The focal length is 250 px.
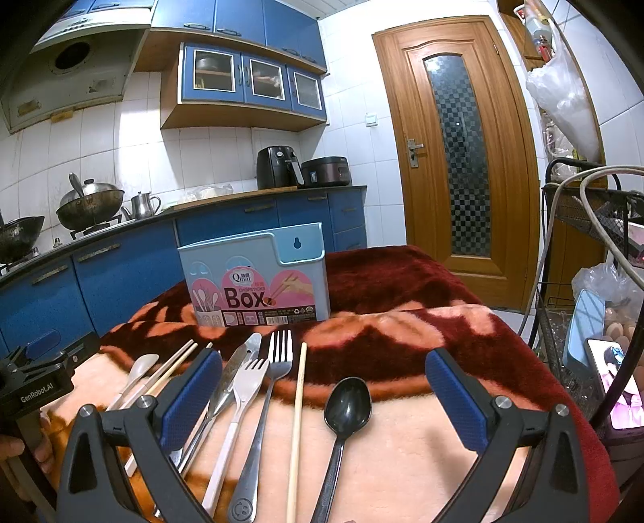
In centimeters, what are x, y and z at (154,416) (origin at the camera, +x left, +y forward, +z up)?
(5.3, 5.6, -4.4)

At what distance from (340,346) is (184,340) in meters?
0.192

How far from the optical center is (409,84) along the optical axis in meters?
1.091

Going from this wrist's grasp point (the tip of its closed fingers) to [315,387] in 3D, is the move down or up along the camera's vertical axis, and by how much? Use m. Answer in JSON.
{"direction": "down", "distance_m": 0.046}

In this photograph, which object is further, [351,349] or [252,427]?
[351,349]

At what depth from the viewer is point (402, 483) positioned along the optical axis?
0.296 feet

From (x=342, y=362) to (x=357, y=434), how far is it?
77mm

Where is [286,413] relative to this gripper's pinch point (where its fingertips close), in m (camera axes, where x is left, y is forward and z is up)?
(0.026, 0.023, -0.057)

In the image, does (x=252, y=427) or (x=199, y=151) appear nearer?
(x=252, y=427)

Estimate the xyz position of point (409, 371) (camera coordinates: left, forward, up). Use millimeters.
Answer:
(-68, 175, -72)

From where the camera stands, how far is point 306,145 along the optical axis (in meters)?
1.710

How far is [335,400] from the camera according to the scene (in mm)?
140

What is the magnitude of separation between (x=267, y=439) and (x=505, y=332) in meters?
0.226

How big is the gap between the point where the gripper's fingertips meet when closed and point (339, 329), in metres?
0.127

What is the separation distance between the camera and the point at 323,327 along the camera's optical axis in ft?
0.862

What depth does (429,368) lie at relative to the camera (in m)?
0.103

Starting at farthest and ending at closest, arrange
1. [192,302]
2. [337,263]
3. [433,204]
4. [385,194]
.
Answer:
[385,194] > [433,204] > [337,263] > [192,302]

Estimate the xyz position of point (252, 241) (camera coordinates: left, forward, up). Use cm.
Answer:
(7.8, 26.4, 4.1)

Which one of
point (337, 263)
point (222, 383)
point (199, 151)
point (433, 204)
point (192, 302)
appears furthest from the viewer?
point (433, 204)

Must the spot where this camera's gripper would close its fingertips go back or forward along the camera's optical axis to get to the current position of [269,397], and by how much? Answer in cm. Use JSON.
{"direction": "forward", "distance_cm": 3.8}

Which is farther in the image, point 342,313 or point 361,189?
point 361,189

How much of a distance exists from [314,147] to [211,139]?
79.0 centimetres

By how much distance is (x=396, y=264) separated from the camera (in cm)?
41.7

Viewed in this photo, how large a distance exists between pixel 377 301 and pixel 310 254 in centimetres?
11.1

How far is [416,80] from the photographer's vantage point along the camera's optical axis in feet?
3.451

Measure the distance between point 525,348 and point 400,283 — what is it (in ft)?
0.679

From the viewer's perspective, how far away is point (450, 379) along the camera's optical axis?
0.081 metres
